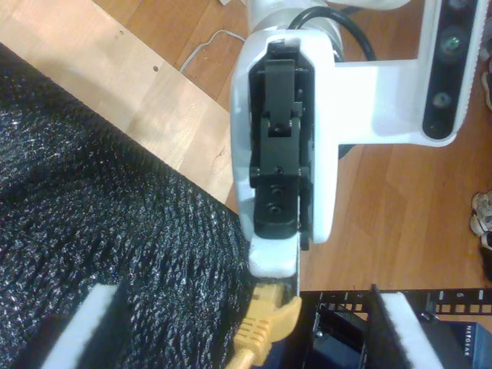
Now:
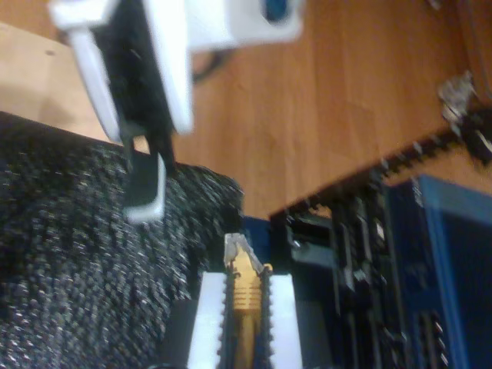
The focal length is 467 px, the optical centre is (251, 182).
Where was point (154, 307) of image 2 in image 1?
[175, 357]
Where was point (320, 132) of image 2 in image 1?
[351, 202]
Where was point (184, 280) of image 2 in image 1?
[210, 339]
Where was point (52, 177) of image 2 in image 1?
[131, 200]
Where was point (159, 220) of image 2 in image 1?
[208, 270]
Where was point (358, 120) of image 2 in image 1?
[390, 202]
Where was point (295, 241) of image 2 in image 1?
[321, 330]
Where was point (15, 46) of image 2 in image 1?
[131, 54]
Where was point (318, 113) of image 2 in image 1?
[355, 183]
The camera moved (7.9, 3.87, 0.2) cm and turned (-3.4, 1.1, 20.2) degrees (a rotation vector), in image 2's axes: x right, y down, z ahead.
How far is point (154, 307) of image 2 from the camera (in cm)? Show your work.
Match in image 1: (175, 357)
Lens distortion: small
With the camera's turn undone = (175, 357) rotated by (3.4, -1.1, -20.2) degrees = (227, 343)
Disparity in x = 227 - 154 = 73 px
Pixels from centre = 227 - 251 = -24 px
Depth = (focal length * move right - pixels from centre * move ahead) / disparity = (467 * 7.9 - (-24) * 0.2) / 73 = (3689.3 - (-4.8)) / 73 = 3694.1 / 73 = 50.6 cm
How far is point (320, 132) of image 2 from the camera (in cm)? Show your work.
Match in image 1: (351, 202)
Lens distortion: small
With the camera's turn undone = (351, 202) rotated by (3.4, -1.1, -20.2) degrees = (338, 141)
Disparity in x = 338 - 320 = 18 px
Pixels from centre = 338 - 251 = 87 px
Depth = (focal length * move right - pixels from centre * move ahead) / disparity = (467 * 7.9 - 87 * 0.2) / 18 = (3689.3 - 17.4) / 18 = 3671.9 / 18 = 204.0 cm
